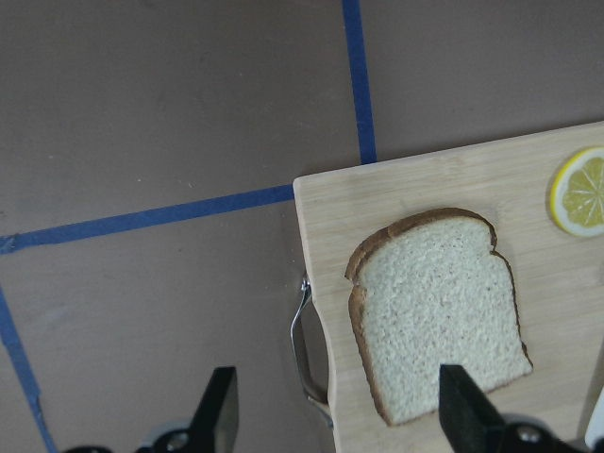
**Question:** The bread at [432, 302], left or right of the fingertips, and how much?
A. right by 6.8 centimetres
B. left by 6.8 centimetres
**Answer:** A. right by 6.8 centimetres

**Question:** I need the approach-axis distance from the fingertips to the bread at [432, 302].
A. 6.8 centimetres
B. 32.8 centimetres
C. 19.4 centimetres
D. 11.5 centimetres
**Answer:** D. 11.5 centimetres

